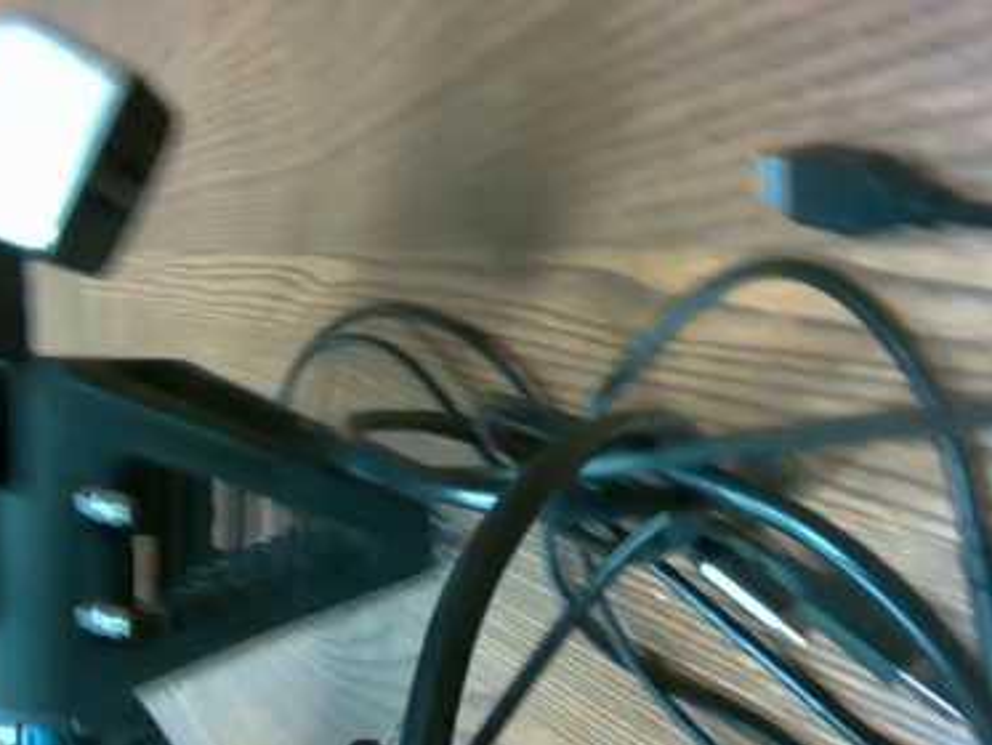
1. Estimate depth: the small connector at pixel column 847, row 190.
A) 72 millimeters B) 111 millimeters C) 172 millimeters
C
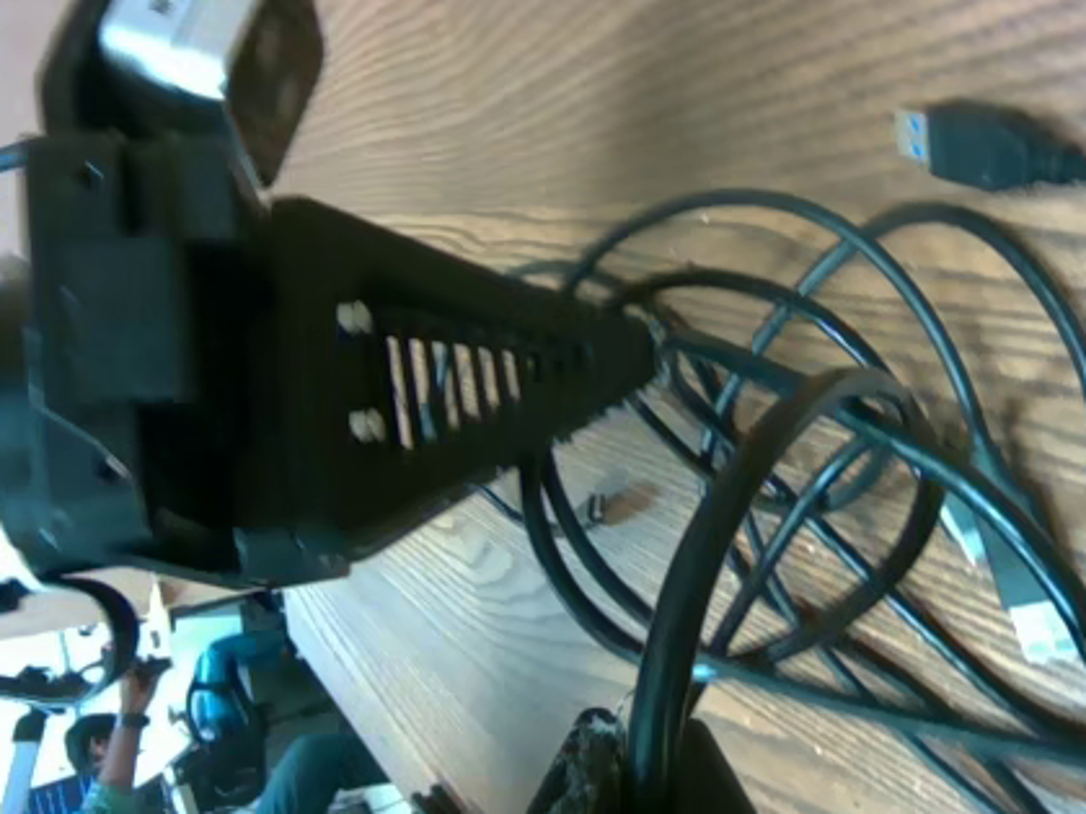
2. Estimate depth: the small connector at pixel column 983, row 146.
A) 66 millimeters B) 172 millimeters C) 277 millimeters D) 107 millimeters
B
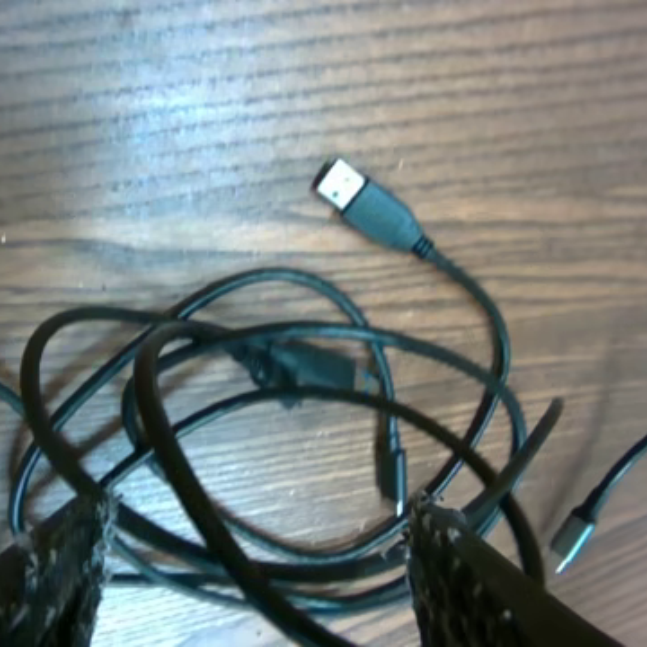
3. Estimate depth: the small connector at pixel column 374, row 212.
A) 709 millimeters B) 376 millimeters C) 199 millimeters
C
